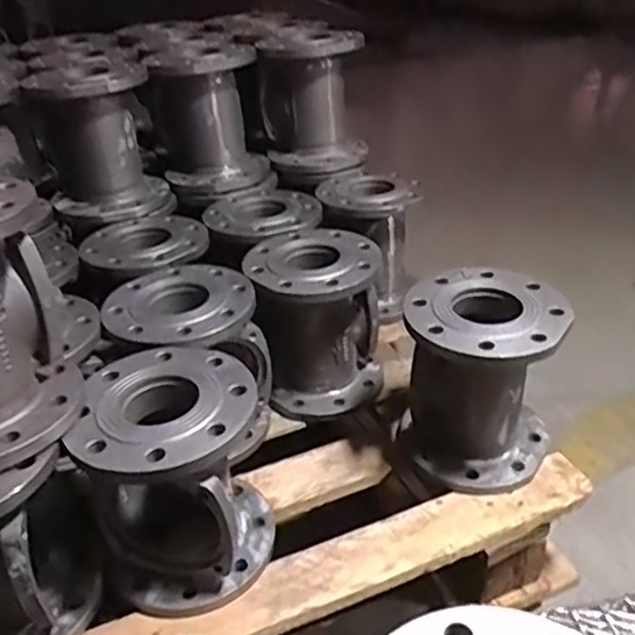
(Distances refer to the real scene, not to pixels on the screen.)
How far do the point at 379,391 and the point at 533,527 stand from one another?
0.308 meters

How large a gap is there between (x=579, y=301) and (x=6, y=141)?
1.204 m

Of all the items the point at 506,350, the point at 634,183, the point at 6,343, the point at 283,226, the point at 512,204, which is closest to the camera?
the point at 6,343

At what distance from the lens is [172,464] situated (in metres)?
0.602

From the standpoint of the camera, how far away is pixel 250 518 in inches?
31.58

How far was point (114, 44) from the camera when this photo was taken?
1.070 meters

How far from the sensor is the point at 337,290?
2.816ft

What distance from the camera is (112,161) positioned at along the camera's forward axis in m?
1.044

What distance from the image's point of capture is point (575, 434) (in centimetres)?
115.7

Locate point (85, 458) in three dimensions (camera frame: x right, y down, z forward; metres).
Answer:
(-0.218, 0.133, 0.621)

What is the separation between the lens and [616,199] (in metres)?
2.202

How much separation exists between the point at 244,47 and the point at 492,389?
70.9 cm

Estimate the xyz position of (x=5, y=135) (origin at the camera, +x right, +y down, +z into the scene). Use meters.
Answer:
(-0.342, -0.199, 0.725)

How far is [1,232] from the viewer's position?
0.533 metres

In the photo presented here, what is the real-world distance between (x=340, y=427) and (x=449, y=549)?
10.18 inches

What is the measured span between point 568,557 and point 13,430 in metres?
0.756

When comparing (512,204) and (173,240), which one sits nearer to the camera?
(173,240)

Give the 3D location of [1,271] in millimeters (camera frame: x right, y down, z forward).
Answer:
(-286, -42, 599)

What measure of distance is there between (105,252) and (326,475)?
1.556 ft

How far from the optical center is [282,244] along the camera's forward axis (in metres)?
0.965

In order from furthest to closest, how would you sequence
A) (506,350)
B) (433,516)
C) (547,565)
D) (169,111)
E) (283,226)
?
(169,111) > (283,226) > (547,565) > (433,516) > (506,350)

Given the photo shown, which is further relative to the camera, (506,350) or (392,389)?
(392,389)

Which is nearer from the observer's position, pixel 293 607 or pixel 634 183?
pixel 293 607
